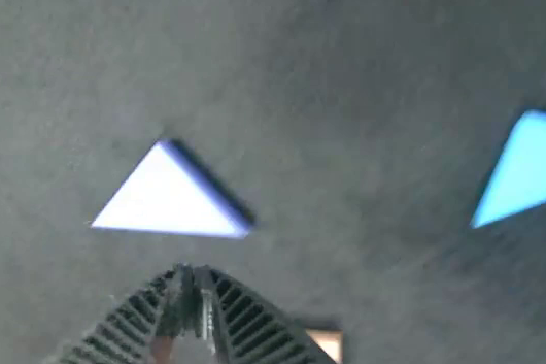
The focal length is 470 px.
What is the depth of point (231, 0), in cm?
16.7
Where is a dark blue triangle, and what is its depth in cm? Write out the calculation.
Pixel: (171, 195)
Endpoints: (172, 233), (179, 143)
Size in the image = √((179 - 172)² + (233 - 143)²) = 90 px
Real size ≈ 3.8 cm
Distance from the camera = focal length × real size / size in the image = 470 × 3.8 / 90 = 19.8 cm
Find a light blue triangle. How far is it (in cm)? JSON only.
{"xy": [521, 169], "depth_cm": 14.2}
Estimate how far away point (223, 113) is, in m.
0.180
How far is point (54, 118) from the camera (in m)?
0.209
